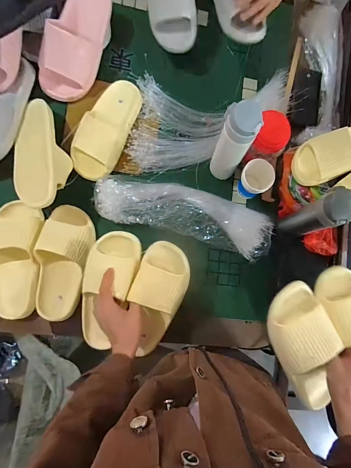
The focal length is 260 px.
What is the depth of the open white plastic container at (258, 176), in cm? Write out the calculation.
Opposite edges: (253, 159), (253, 197)
True size ≈ 9.3 cm
Size in the image = 197 - 159 = 38 px
Distance = focal length * true size / size in the image = 260 * 9.3 / 38 = 63.6 cm
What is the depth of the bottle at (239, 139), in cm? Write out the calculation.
Opposite edges: (251, 99), (224, 180)
True size ≈ 18.1 cm
Size in the image = sqrt((251 - 224)^2 + (180 - 99)^2) = 85 px
Distance = focal length * true size / size in the image = 260 * 18.1 / 85 = 55.4 cm
